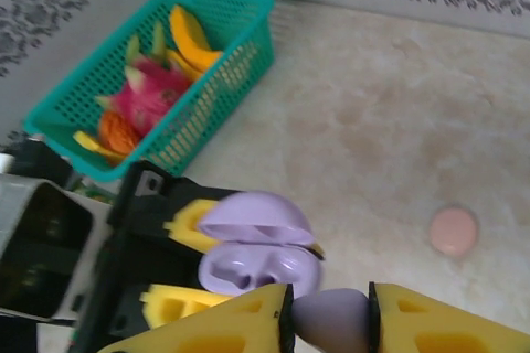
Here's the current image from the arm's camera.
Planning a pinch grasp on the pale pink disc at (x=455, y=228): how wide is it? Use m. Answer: roughly 0.045 m
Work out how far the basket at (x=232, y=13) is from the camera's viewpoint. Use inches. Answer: roughly 28.1 in
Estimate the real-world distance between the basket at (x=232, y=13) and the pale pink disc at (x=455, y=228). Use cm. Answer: roughly 49.8 cm
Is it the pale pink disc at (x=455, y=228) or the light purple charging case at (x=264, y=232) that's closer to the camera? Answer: the light purple charging case
